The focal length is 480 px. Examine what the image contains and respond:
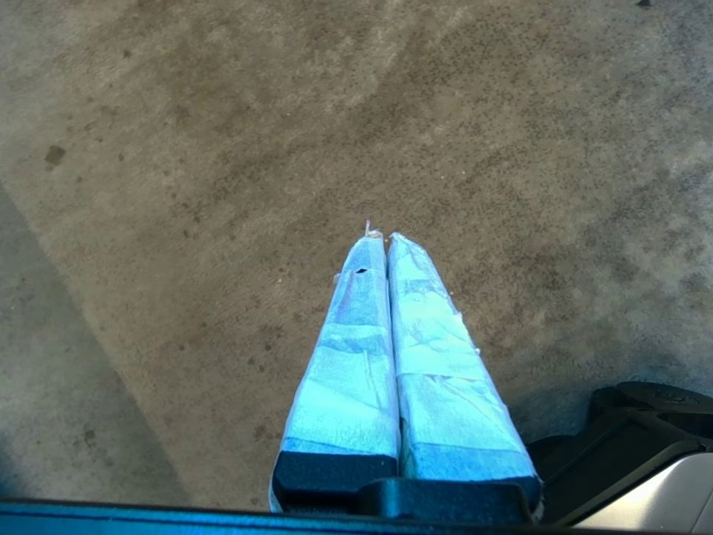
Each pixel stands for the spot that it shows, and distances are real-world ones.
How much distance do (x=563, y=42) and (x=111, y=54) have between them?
0.497 meters

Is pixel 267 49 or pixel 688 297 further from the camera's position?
pixel 688 297

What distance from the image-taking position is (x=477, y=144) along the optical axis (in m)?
0.542

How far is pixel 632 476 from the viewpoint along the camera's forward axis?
12.34 inches

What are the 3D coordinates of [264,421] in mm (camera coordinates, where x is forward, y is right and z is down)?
(562, -109, 182)

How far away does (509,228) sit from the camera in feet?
1.807

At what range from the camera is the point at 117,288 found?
54.3 centimetres

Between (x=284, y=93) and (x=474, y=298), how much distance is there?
31.4 cm

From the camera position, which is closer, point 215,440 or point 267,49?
point 267,49

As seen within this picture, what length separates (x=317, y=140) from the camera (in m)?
0.536

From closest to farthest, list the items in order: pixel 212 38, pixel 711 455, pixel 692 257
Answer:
pixel 711 455 → pixel 212 38 → pixel 692 257

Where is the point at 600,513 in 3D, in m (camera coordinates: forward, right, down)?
(0.312, 0.157, 0.159)

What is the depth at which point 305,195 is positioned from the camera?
0.540 meters

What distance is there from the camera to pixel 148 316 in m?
0.547

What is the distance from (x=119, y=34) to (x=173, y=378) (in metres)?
0.391

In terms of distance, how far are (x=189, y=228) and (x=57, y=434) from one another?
29.6cm

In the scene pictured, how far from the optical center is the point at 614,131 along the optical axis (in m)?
0.545

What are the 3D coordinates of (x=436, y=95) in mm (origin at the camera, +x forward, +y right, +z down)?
(536, 87, -190)

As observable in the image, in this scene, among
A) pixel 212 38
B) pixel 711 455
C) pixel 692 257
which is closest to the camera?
pixel 711 455

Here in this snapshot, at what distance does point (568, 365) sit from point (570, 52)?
0.351 m

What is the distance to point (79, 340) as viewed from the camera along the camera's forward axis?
54.8 centimetres

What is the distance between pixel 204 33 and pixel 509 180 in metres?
0.373

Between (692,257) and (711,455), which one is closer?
(711,455)
